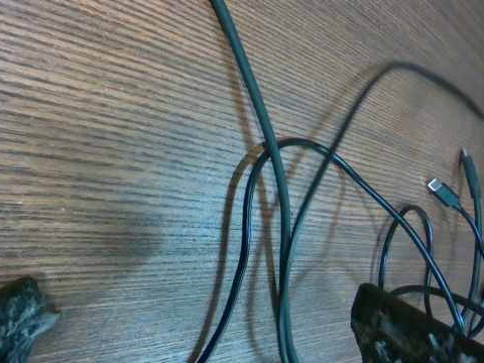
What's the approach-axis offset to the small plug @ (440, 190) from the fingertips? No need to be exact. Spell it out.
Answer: fourteen centimetres
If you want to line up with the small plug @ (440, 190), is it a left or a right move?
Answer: right
